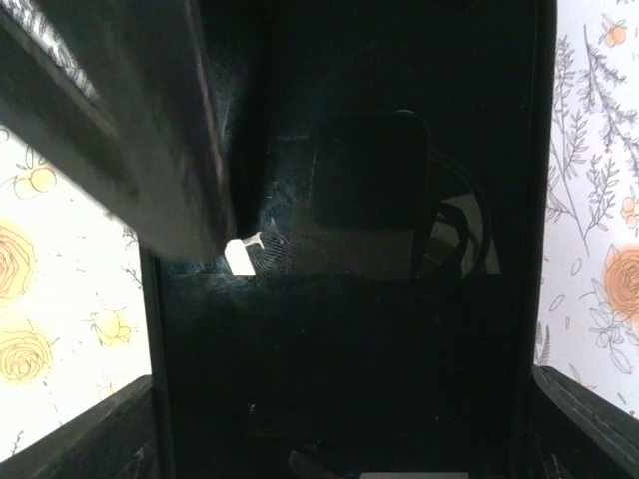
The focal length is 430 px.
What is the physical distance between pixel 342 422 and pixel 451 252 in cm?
4.2

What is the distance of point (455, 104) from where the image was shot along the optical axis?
3.21 inches

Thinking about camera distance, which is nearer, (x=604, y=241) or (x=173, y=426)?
(x=173, y=426)

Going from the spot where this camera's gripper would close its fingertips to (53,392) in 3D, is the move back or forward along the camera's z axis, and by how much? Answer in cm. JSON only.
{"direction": "forward", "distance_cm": 9.5}

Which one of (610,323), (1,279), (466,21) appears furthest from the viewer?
(610,323)

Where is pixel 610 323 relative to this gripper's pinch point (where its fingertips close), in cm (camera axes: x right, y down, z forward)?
(16.9, 1.6, 15.3)

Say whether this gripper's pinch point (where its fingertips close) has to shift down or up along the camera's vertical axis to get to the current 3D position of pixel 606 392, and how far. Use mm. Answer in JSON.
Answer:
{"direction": "down", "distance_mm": 57}

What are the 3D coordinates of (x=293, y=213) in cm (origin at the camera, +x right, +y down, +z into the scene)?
(-0.5, -0.5, 8.5)

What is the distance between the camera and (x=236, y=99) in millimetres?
85

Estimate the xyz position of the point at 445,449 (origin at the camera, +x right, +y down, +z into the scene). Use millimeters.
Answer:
(27, 45, 91)

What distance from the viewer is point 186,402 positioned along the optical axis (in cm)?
9.0

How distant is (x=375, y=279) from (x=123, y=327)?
151 mm

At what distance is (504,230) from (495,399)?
1.42 inches

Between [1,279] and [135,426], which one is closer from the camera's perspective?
[135,426]

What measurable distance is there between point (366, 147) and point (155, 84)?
1.66 inches

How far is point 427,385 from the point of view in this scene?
8.9 cm

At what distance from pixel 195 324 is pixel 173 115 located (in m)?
0.046

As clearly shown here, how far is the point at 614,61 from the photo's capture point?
0.254 m

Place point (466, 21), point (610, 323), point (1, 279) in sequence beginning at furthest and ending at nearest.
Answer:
1. point (610, 323)
2. point (1, 279)
3. point (466, 21)

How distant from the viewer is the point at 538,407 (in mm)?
85

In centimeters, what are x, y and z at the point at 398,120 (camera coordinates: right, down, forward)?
(1.5, -2.3, 8.3)

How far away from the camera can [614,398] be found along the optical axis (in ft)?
0.812

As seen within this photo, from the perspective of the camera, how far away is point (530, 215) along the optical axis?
8.4 cm

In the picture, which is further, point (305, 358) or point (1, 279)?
point (1, 279)

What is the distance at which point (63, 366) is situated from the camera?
0.626ft

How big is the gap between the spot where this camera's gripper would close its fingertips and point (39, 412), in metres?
0.163
